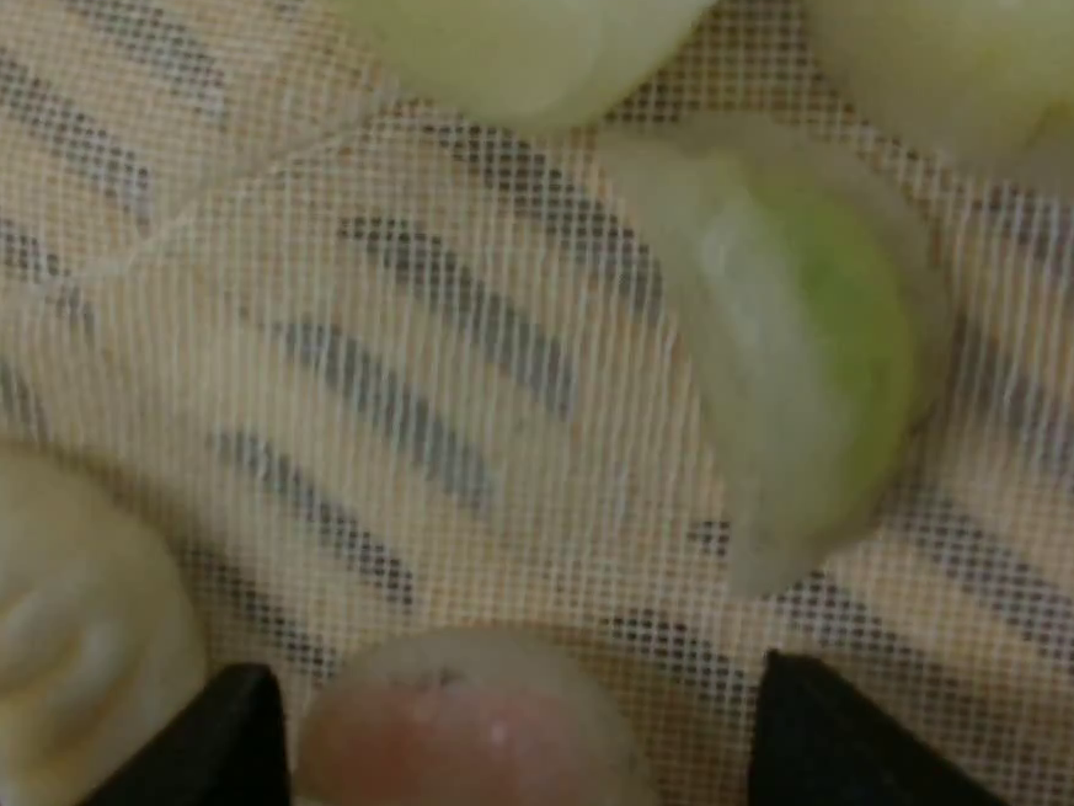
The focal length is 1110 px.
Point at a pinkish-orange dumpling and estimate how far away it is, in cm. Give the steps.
Position in the image: (468, 747)
Opposite edges: (310, 707), (647, 772)
Apparent span = √((647 - 310)² + (772 - 707)²) = 343 px
Physical span ≈ 3.7 cm
Depth = focal length × physical span / apparent span = 1110 × 3.7 / 343 = 12.0 cm
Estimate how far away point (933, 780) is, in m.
0.088
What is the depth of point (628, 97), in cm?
11.1
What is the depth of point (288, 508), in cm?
12.5
